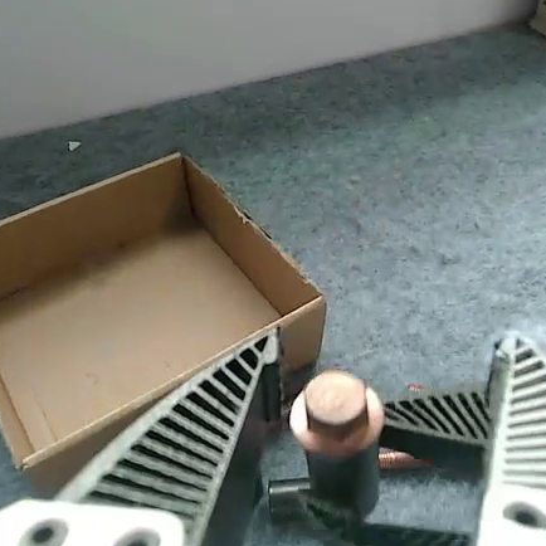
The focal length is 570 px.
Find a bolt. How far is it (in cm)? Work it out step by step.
Pixel: (336, 409)
Opposite edges: (332, 370), (339, 440)
Apparent size = √((339 − 332)² + (440 − 370)²) = 70 px
True size ≈ 1.6 cm
Depth = focal length × true size / apparent size = 570 × 1.6 / 70 = 13.0 cm
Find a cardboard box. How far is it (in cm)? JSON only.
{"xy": [102, 295], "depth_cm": 34.6}
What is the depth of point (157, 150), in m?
0.449
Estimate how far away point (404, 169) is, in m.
0.444
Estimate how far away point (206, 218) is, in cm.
38.0
